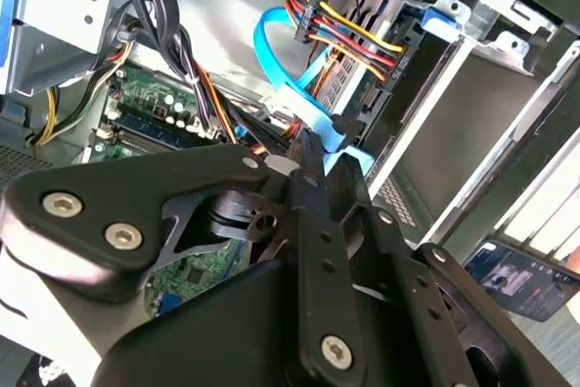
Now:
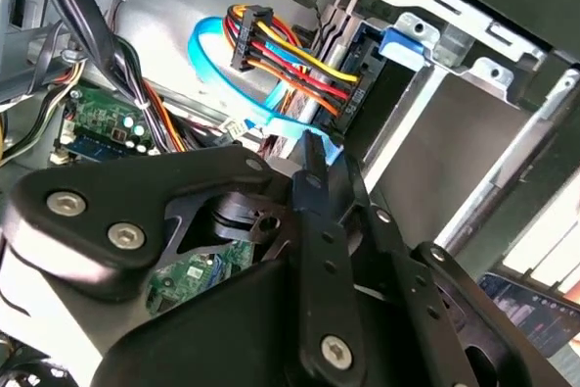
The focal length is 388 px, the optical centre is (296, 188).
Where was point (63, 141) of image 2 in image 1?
[110, 117]
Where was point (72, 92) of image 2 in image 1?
[118, 72]
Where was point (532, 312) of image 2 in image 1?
[530, 277]
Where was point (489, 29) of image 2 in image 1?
[513, 7]
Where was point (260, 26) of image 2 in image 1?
[322, 5]
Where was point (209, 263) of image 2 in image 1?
hidden
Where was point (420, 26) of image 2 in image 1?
[455, 5]
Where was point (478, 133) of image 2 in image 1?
[493, 102]
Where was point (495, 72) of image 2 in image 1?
[514, 43]
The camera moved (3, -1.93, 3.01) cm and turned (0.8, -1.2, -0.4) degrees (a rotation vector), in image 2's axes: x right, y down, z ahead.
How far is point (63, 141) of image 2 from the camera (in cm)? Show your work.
Same point in image 1: (110, 117)
Lens distortion: small
Corrected for the turn = (110, 117) rotated by (-0.8, 1.2, 0.4) degrees = (121, 122)
Parallax in x = 121 - 63 = 58 px
Pixels from centre = 121 - 296 = -175 px
Depth = (focal length * move right - pixels from centre * move ahead) / parallax = (388 * 3 - (-175) * 3.01) / 58 = (1164 - (-526.75)) / 58 = 1690.75 / 58 = 29.2 cm
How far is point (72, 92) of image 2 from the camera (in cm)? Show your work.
Same point in image 1: (118, 72)
Lens distortion: small
Corrected for the turn = (118, 72) rotated by (-0.8, 1.2, 0.4) degrees = (129, 78)
Parallax in x = 129 - 72 = 57 px
Pixels from centre = 129 - 296 = -167 px
Depth = (focal length * move right - pixels from centre * move ahead) / parallax = (388 * 3 - (-167) * 3.01) / 57 = (1164 - (-502.67)) / 57 = 1666.67 / 57 = 29.2 cm
